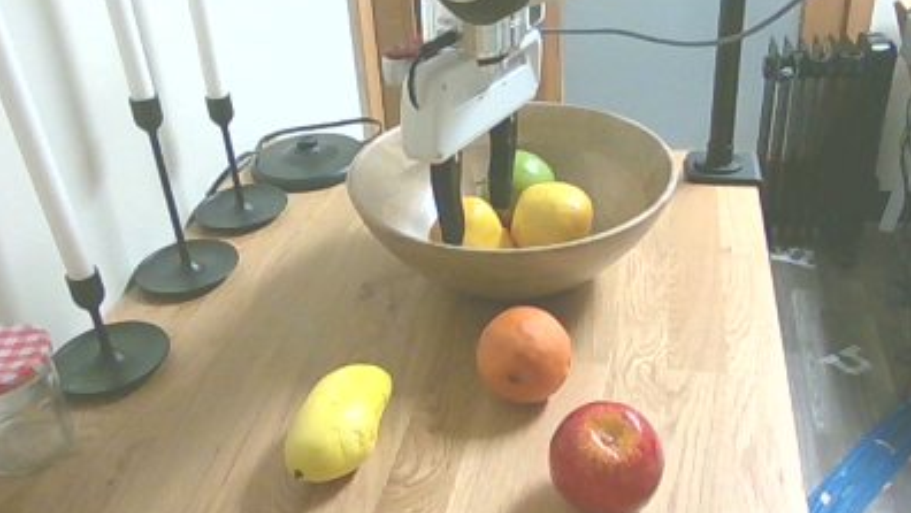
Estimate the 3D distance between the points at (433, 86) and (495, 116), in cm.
11.0
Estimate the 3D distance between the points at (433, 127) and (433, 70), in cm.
4.5
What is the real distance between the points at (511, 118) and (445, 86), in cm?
14.9
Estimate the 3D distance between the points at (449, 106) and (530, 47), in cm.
14.8
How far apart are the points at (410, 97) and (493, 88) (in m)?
0.108
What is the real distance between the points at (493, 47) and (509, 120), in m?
0.119
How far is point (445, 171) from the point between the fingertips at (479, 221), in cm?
9.7
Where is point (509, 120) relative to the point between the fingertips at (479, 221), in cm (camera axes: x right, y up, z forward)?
2.8, 9.4, -1.0
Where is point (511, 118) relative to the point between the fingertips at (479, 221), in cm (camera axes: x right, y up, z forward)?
3.0, 9.7, -0.6
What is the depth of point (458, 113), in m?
0.751
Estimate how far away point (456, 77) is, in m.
0.734
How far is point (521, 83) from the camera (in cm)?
84.4
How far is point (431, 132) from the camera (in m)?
0.724
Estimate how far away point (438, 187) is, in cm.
79.7
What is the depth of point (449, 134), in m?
0.743
